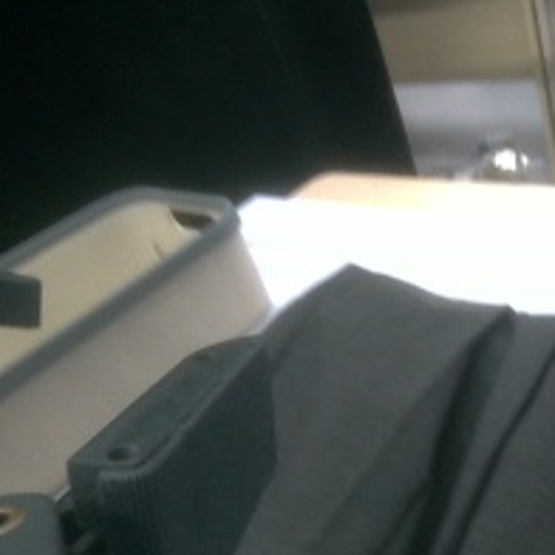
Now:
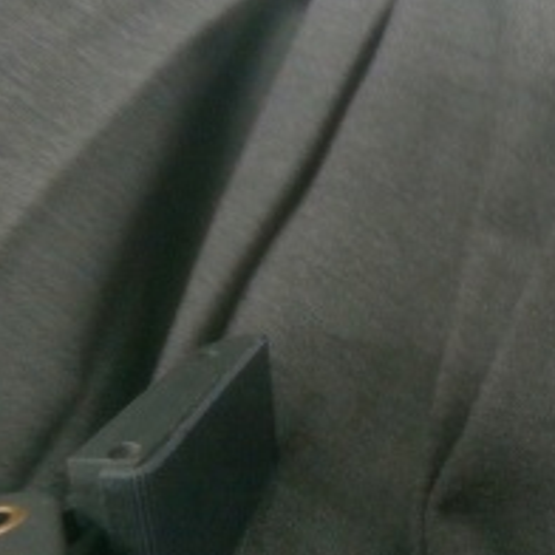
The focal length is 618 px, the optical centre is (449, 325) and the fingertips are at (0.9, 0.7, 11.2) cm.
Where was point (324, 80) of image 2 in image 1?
[531, 366]
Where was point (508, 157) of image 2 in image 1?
out of view
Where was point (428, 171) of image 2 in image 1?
out of view
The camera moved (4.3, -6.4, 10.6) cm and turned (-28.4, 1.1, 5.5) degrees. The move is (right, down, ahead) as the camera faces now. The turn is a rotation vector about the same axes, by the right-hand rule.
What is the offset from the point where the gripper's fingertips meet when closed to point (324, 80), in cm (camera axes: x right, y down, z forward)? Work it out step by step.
Same point in image 1: (531, 366)
Lens distortion: small
With the camera's turn undone = (531, 366) rotated by (28.4, -1.1, -5.5) degrees = (514, 34)
Parallax in x = 514 - 324 = 190 px
Pixels from centre = 514 - 449 = 65 px
Depth = (focal length * move right - pixels from centre * move ahead) / parallax = (618 * 4.3 - 65 * 10.6) / 190 = (2657.4 - 689) / 190 = 1968.4 / 190 = 10.4 cm
Right of the camera = (x - centre x) * depth / focal length = (324 - 449) * 10.4 / 618 = -2.1 cm
Down from the camera = (y - centre y) * depth / focal length = (80 - 325) * 10.4 / 618 = -4.1 cm
From the fingertips = (right, down, depth) - fingertips = (-2.1, -4.1, 10.4) - (0.9, 0.7, 11.2) = (-3.0, -4.8, -0.8) cm
Would closing now pinch that exact spot? no
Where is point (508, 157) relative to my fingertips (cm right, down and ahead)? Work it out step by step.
Same point in image 1: out of view, so can't triangulate
Depth by eye: about 9.5 cm
Right of the camera = (x - centre x) * depth / focal length = (508 - 449) * 9.5 / 618 = 0.9 cm
Down from the camera = (y - centre y) * depth / focal length = (157 - 325) * 9.5 / 618 = -2.6 cm
From the fingertips = (right, down, depth) - fingertips = (0.9, -2.6, 9.5) - (0.9, 0.7, 11.2) = (0.0, -3.3, -1.7) cm
Would closing now pinch that exact spot? no
